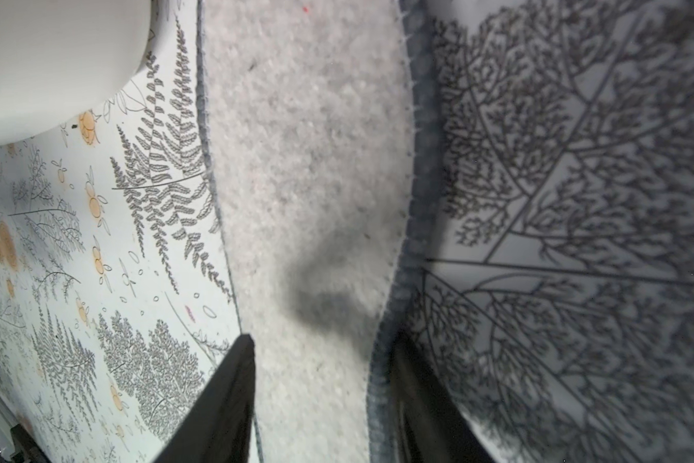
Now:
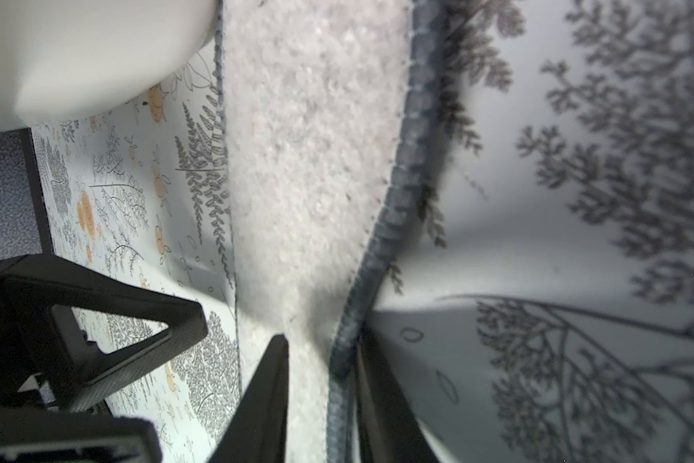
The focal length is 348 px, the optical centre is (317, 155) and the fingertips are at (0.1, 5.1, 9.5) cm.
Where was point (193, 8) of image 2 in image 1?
[128, 47]
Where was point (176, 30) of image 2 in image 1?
[113, 66]
